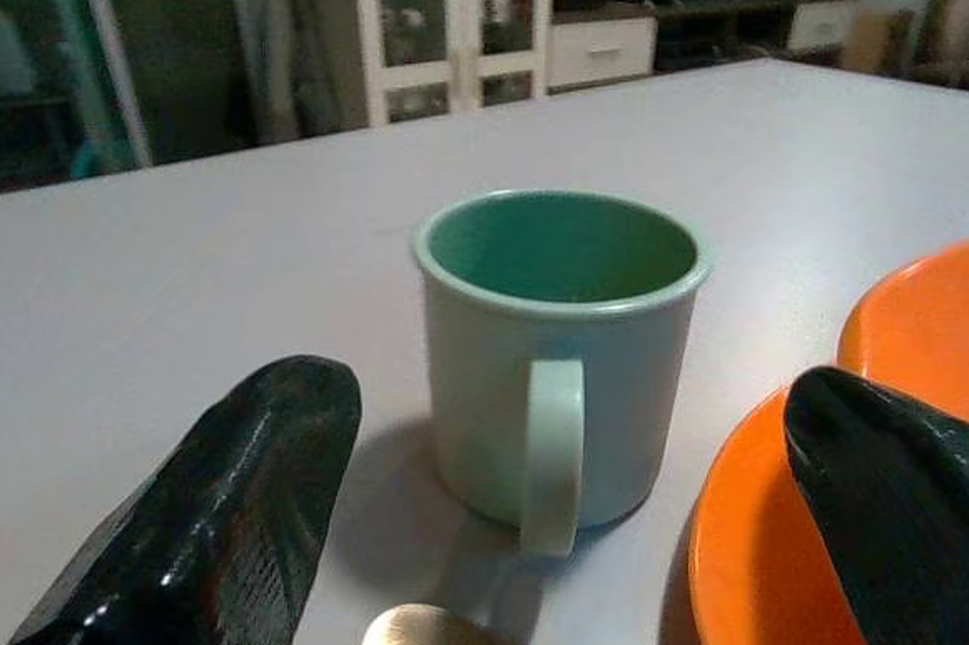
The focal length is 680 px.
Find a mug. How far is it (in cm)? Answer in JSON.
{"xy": [538, 393], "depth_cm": 15.1}
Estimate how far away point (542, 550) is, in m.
0.15
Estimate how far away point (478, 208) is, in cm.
20.6
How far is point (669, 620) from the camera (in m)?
0.16
